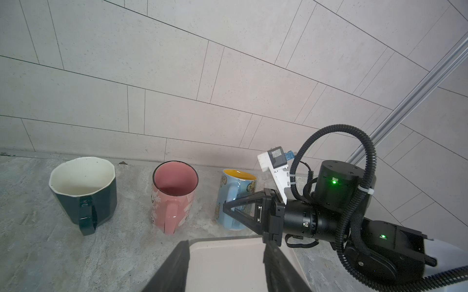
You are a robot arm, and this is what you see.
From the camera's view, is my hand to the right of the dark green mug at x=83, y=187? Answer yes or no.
yes
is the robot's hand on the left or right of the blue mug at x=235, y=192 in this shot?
left
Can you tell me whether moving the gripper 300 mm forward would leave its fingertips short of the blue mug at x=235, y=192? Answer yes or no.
no
